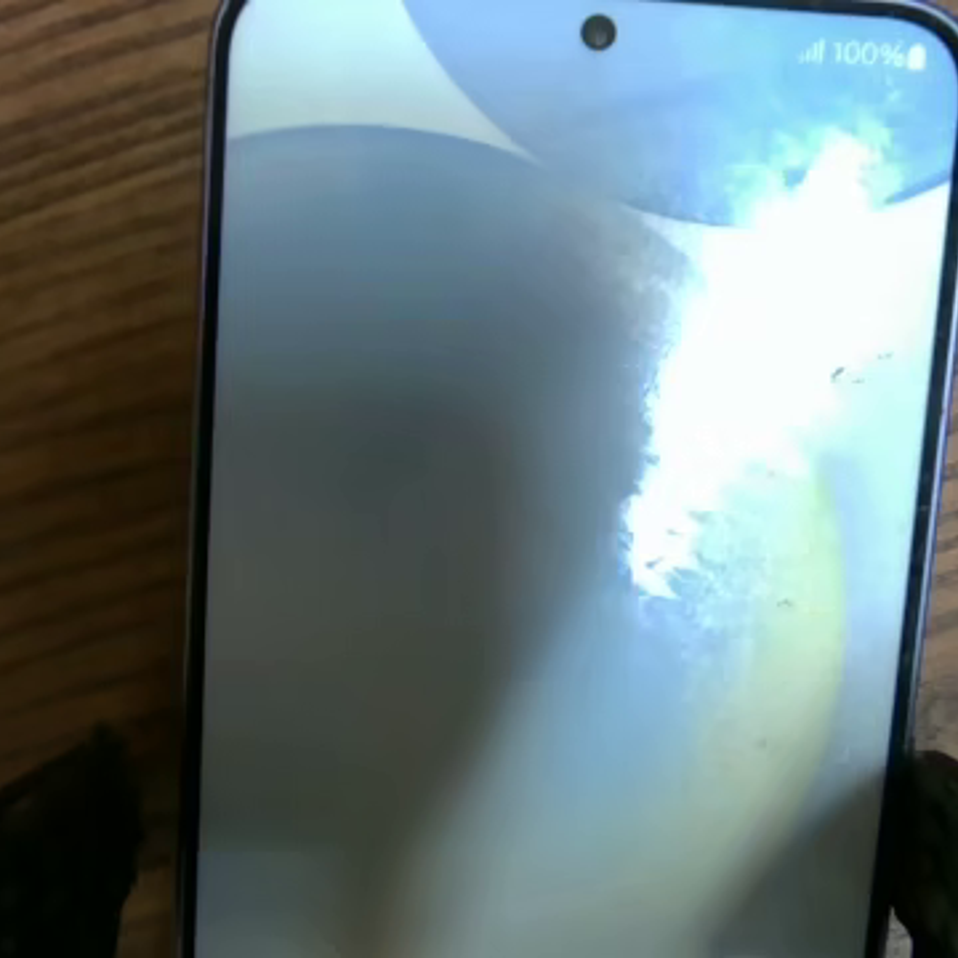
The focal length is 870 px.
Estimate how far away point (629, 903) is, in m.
0.09
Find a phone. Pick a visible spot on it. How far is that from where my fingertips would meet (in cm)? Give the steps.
Where the fingertips would meet: at (504, 787), depth ≈ 9.5 cm
Phone: at (584, 224), depth ≈ 8.3 cm
Ahead = object depth − fingertip depth = 8.3 − 9.5 = -1.2 cm
Right of the fingertips ≈ 0.8 cm
Down from the fingertips ≈ -5.8 cm
Total distance = √(ahead² + right² + down²) = √((-1.2)² + 0.8² + (-5.8)²) = 6.0 cm
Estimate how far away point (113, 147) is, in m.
0.09
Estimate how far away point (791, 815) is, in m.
0.09
